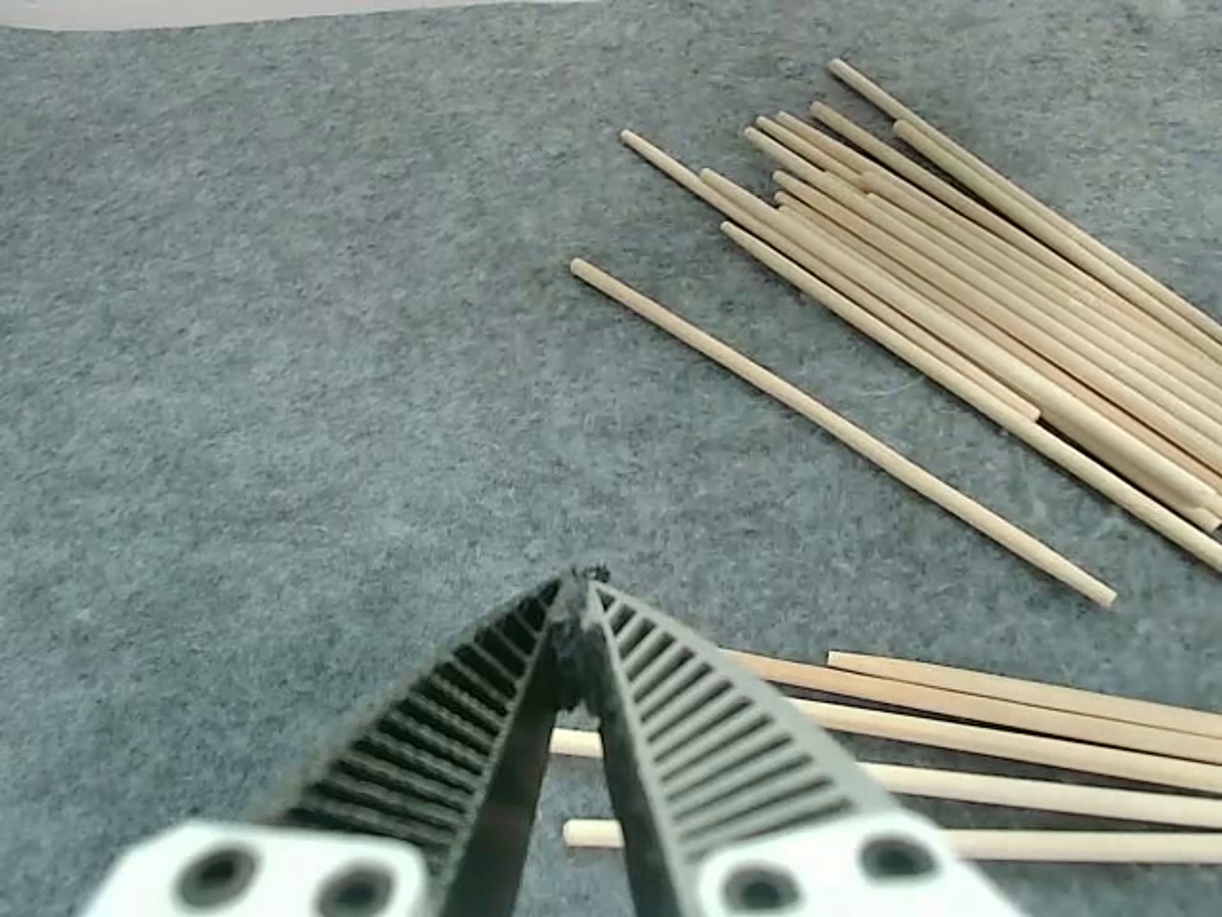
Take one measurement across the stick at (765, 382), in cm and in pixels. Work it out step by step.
Actual size ≈ 19.5 cm
Edge pixels: (572, 261), (1112, 601)
Size in pixels = √((1112 − 572)² + (601 − 261)²) = 638 px
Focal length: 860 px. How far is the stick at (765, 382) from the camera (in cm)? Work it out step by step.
Distance from the camera = focal length × actual size / size in pixels = 860 × 19.5 / 638 = 26.3 cm
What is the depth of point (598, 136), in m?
0.35
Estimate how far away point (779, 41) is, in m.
0.39
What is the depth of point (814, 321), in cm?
28.3
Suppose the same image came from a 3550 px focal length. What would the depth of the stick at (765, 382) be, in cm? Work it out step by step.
Distance from the camera = focal length × actual size / size in pixels = 3550 × 19.5 / 638 = 108.5 cm
